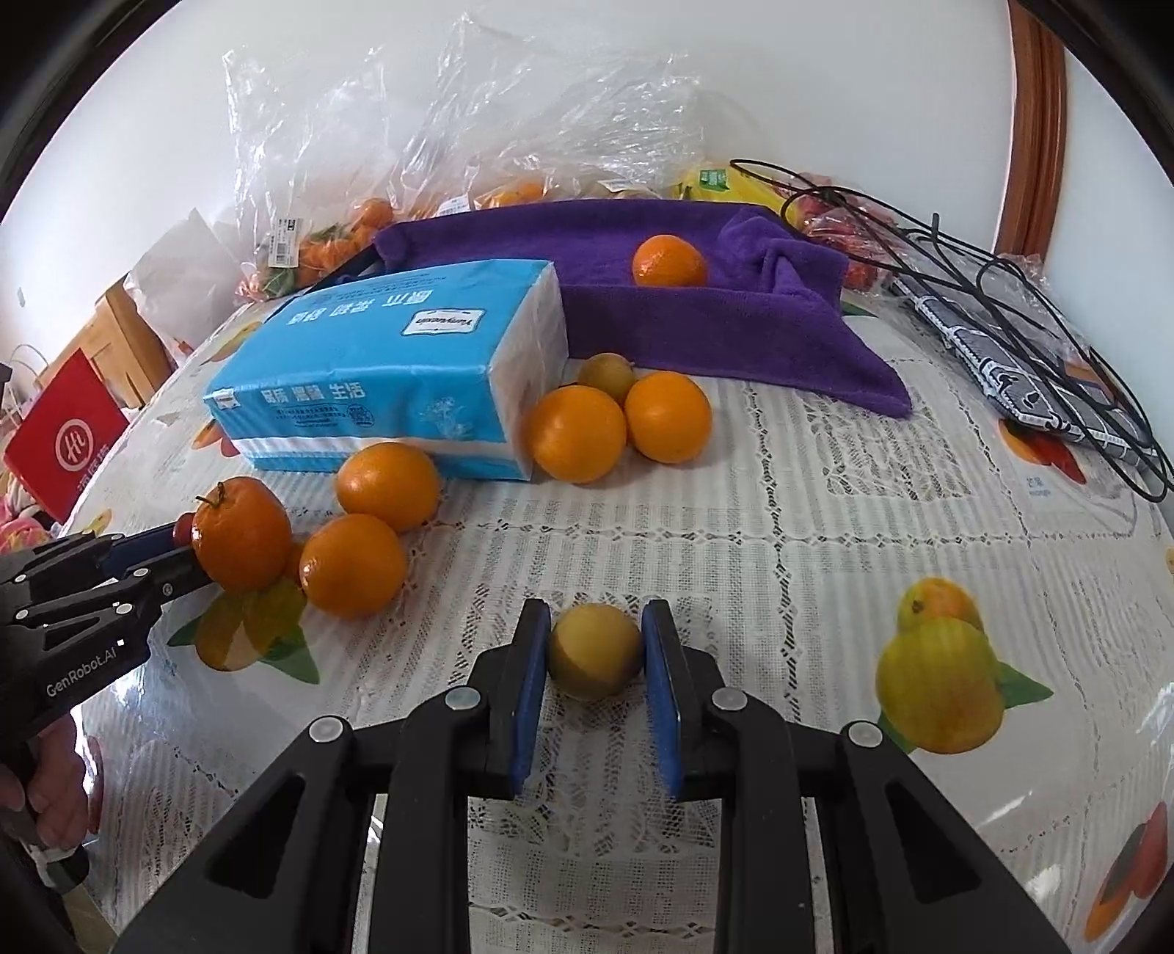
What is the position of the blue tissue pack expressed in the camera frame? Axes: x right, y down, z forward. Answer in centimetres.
(-4.8, -4.2, 12.9)
